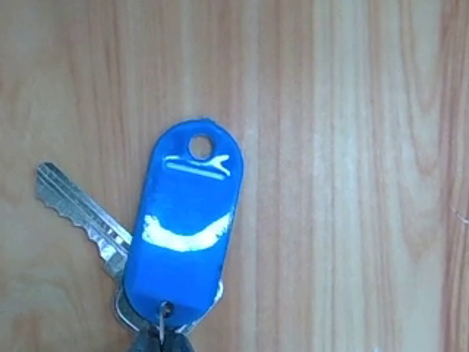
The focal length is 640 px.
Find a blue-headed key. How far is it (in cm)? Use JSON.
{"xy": [194, 184], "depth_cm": 14.9}
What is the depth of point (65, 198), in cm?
15.1
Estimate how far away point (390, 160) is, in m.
0.15
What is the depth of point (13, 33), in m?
0.15
